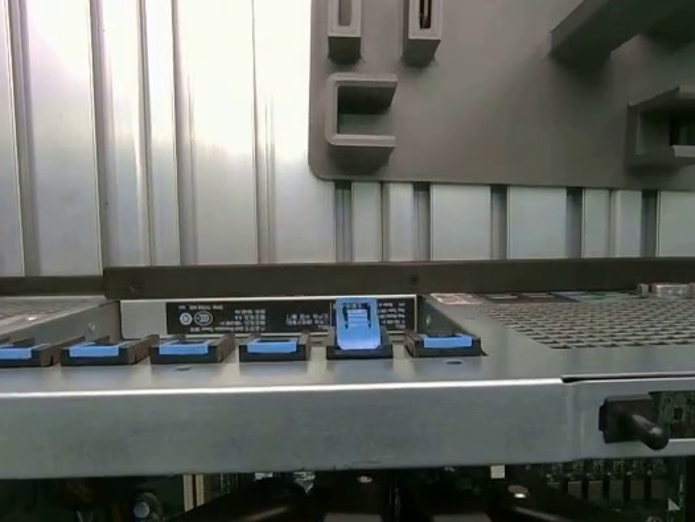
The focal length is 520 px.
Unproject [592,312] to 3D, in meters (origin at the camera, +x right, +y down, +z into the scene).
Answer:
(0.090, 0.019, 0.188)

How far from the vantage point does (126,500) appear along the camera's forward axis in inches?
9.67

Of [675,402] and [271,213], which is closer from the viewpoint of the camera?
[675,402]

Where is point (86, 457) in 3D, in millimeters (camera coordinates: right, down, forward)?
(-51, 38, 100)

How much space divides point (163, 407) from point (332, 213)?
0.176 meters

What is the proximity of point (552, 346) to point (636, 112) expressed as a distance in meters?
0.182

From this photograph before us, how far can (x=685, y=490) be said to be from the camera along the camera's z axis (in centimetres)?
25.5

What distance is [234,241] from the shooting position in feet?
0.870

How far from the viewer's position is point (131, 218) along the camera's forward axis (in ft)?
0.868

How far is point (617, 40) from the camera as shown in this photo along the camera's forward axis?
24.0 cm

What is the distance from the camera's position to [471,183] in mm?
265

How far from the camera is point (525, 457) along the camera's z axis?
10.1 centimetres

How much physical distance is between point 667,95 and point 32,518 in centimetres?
31.5

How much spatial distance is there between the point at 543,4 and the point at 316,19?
113 millimetres

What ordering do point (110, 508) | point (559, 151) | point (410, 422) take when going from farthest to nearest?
point (559, 151) > point (110, 508) > point (410, 422)

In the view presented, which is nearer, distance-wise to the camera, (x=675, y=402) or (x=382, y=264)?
(x=675, y=402)

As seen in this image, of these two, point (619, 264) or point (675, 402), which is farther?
point (619, 264)

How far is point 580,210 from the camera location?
10.58 inches

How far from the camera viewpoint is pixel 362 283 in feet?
0.834

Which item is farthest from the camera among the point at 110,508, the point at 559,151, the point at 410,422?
the point at 559,151

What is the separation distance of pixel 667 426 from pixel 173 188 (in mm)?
233

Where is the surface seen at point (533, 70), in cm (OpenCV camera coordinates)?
(9.3, -9.5, 26.1)

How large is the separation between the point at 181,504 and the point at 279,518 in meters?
0.186
